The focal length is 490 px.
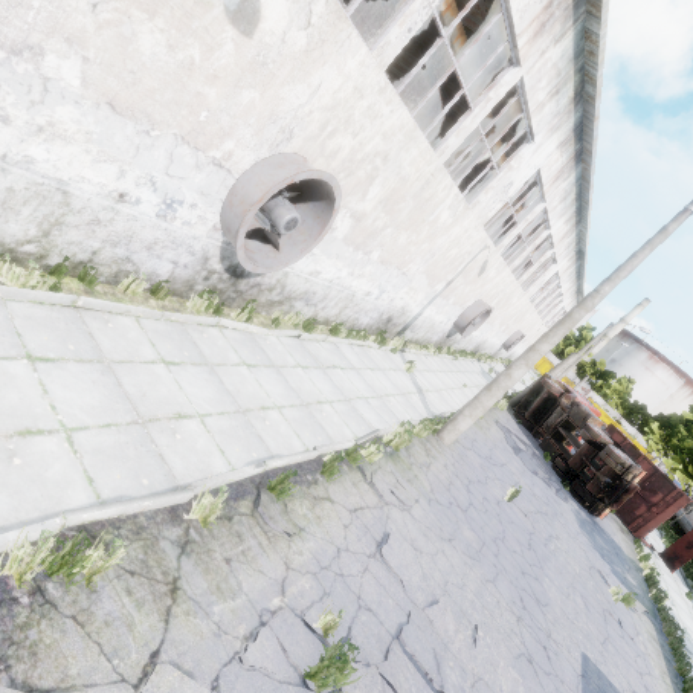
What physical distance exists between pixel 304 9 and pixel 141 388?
543 centimetres

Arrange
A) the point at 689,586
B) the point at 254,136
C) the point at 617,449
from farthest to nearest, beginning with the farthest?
the point at 689,586, the point at 617,449, the point at 254,136

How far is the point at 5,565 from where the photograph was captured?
12.3 ft

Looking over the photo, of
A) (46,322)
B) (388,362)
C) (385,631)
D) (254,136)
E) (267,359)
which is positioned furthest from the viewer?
(388,362)

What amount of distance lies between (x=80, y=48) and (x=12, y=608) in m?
5.15

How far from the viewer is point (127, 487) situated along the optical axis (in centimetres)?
507

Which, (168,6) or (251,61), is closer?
(168,6)

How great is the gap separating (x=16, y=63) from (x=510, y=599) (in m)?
11.1

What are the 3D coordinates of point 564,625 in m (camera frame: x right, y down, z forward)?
(4.42, 5.63, 10.68)

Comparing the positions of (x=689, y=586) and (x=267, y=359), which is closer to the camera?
(x=267, y=359)

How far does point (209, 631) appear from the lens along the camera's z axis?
4.62 m

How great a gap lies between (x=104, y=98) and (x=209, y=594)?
547 cm

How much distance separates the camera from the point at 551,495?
751 inches

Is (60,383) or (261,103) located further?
(261,103)

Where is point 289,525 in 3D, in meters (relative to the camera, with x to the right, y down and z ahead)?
(-0.74, 2.27, 6.46)

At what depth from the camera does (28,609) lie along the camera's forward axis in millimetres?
3658

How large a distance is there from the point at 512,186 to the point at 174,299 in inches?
469

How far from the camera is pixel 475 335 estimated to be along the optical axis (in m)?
30.5

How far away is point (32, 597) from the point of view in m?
3.73

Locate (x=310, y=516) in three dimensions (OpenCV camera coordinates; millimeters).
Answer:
(-505, 2309, 6939)

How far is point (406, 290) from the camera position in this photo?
16.7 m

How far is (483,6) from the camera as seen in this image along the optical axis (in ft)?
40.5

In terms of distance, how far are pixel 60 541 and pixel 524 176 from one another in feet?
52.7
